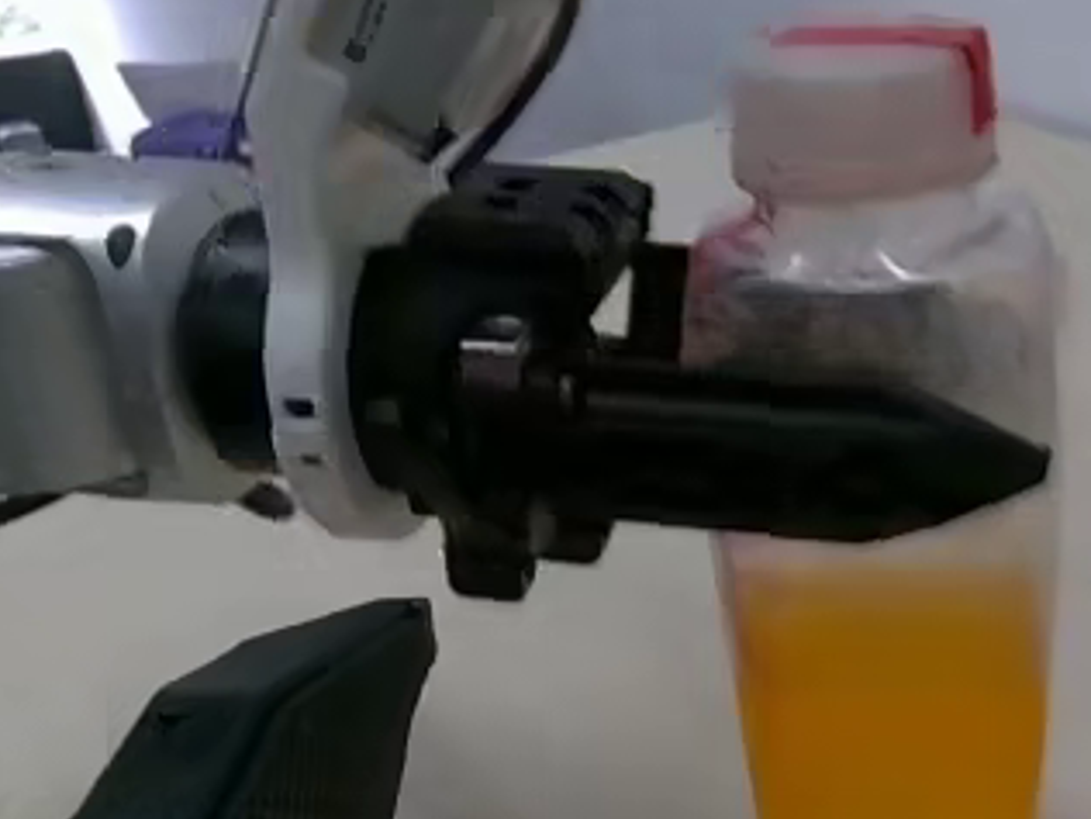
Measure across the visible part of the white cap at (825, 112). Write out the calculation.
Actual size: about 4.1 cm
Endpoints: (733, 112), (996, 112)
Apparent size = 996 - 733 = 263 px
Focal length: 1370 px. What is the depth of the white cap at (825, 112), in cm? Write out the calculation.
Depth = focal length * actual size / apparent size = 1370 * 4.1 / 263 = 21.4 cm
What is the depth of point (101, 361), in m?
0.249
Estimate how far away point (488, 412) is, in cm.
22.4
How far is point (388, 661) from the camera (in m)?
0.094
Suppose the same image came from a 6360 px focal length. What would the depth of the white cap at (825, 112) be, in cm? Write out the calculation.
Depth = focal length * actual size / apparent size = 6360 * 4.1 / 263 = 99.1 cm
